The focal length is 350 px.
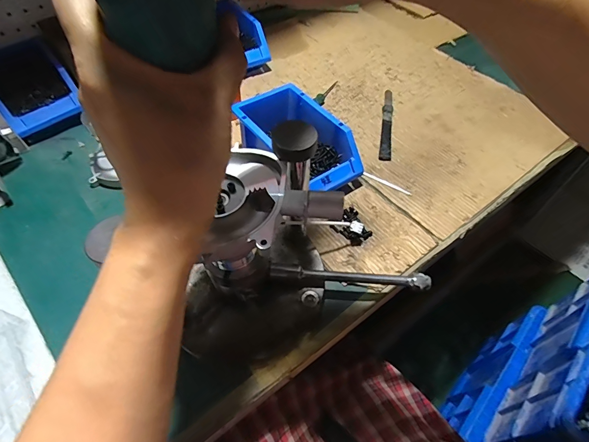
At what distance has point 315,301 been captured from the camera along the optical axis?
40.0 cm

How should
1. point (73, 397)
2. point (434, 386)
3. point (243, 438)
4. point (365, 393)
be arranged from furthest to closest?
point (434, 386) → point (365, 393) → point (243, 438) → point (73, 397)

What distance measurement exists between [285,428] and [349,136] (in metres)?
0.392

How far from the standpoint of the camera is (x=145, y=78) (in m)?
0.169

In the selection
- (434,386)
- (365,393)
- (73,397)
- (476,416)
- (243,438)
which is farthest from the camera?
(434,386)

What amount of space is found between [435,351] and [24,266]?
1.045m

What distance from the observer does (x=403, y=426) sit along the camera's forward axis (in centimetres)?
48.8

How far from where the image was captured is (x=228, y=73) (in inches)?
7.34

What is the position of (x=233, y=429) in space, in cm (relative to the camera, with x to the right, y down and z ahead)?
(-7.0, 24.0, 40.5)

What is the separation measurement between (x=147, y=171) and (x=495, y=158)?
0.571 m

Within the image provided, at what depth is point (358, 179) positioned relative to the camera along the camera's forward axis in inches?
21.15

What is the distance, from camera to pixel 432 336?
1.097m

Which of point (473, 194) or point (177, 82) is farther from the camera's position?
point (473, 194)

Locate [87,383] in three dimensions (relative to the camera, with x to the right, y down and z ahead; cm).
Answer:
(-9.4, 7.4, 16.0)

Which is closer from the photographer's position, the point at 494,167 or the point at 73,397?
the point at 73,397

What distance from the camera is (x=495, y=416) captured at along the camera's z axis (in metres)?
0.706

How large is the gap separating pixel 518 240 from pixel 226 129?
4.384ft

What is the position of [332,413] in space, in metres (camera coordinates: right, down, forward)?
(0.054, 0.277, 0.507)

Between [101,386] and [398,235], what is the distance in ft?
1.300

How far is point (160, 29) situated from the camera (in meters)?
0.159

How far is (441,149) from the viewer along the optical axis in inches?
22.88

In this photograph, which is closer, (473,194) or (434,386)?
(473,194)

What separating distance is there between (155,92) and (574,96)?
0.732 feet
